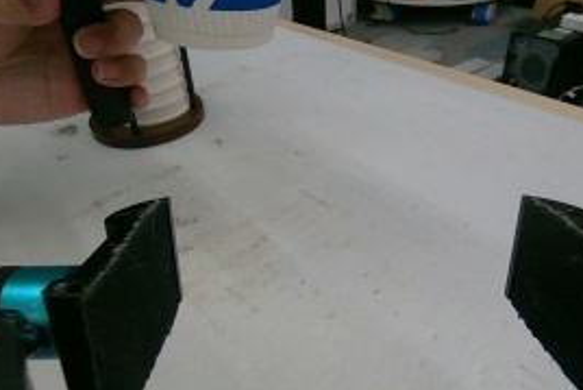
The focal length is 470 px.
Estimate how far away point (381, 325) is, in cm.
25.4
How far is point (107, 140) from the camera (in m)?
0.42
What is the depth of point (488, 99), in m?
0.46
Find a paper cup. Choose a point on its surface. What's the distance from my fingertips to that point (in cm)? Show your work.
Where the fingertips would meet: pixel (344, 279), depth ≈ 11.2 cm
Paper cup: pixel (203, 18), depth ≈ 19.3 cm
Ahead = object depth - fingertip depth = 19.3 - 11.2 = 8.1 cm
Right of the fingertips ≈ -5.1 cm
Down from the fingertips ≈ -10.2 cm
Total distance = sqrt(ahead^2 + right^2 + down^2) = sqrt(8.1^2 + (-5.1)^2 + (-10.2)^2) = 14.0 cm
